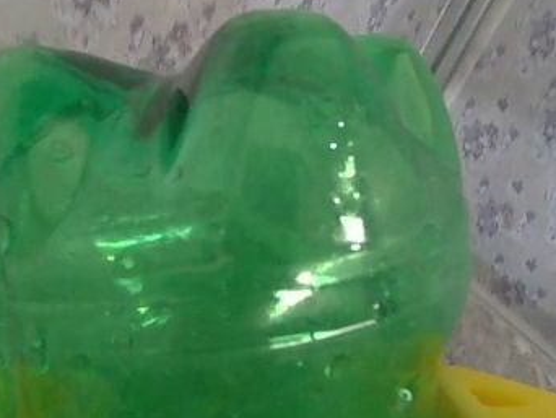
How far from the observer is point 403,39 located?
0.59 meters

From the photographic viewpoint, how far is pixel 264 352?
0.07 meters

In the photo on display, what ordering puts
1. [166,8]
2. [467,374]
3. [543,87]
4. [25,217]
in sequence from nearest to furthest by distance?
[25,217], [467,374], [166,8], [543,87]

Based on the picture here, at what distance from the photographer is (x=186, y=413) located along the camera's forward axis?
64 millimetres

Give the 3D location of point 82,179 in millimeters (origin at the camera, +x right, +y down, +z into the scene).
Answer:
(-20, -3, 63)

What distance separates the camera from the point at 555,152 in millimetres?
638

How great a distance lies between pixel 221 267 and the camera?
0.06 m

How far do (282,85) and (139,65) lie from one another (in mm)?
300

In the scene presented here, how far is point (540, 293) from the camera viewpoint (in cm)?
70.3

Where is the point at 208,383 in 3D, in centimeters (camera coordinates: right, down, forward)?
(-0.7, 1.7, 6.4)

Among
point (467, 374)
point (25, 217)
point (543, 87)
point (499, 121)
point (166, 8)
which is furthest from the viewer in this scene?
point (499, 121)

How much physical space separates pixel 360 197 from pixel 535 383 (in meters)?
0.59

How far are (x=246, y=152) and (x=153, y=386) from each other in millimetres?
25

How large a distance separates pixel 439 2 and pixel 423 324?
580 millimetres

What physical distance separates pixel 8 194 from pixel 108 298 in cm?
1.5

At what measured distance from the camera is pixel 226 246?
64 millimetres

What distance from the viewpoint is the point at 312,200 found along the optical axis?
6.8cm

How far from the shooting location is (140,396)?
63mm

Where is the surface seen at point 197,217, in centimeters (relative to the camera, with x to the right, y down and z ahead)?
(-0.8, 0.1, 6.4)

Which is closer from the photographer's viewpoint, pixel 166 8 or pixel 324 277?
pixel 324 277

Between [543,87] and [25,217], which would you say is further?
[543,87]

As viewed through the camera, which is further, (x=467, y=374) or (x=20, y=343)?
(x=467, y=374)
